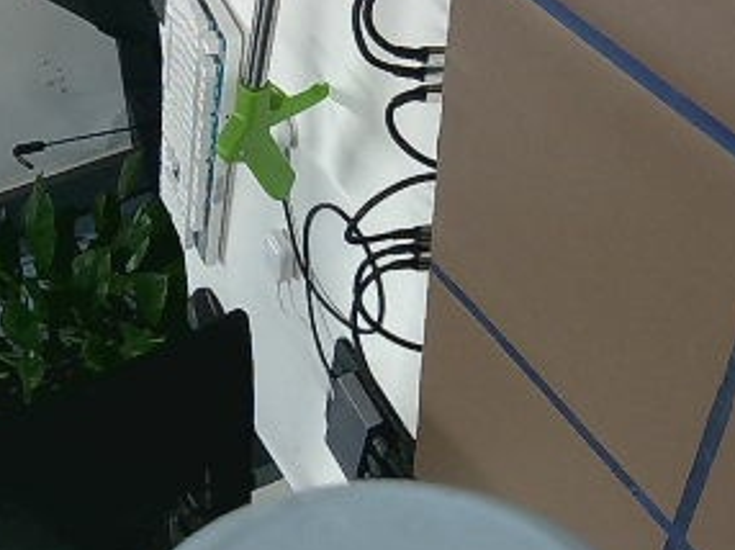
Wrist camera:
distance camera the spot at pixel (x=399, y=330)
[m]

1.021 m from the camera.

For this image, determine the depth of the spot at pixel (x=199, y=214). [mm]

That's 1396 mm.

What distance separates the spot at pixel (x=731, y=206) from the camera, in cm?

About 51.7 cm.

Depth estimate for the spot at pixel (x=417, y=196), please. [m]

Looks like 0.937 m.

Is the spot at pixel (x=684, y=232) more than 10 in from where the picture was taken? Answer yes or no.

yes

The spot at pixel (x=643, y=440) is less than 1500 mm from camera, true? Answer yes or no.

yes

